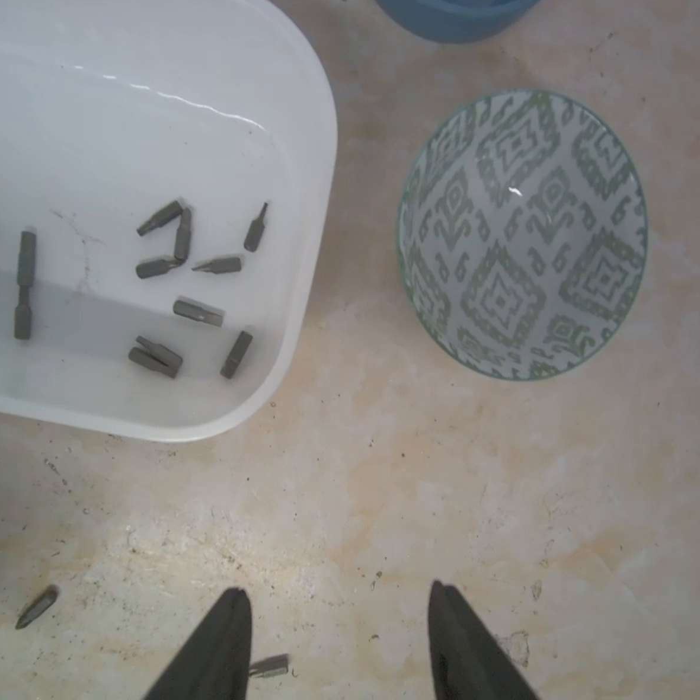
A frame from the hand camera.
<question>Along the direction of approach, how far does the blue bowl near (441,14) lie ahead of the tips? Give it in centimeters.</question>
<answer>Looks like 16.7 centimeters.</answer>
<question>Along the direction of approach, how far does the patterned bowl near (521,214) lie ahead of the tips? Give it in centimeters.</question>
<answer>Looks like 16.8 centimeters.</answer>
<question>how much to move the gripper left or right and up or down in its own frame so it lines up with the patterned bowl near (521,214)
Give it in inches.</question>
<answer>Shift 3.6 inches right and 2.2 inches up.</answer>
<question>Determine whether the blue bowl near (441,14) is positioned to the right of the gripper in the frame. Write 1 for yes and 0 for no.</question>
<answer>1</answer>
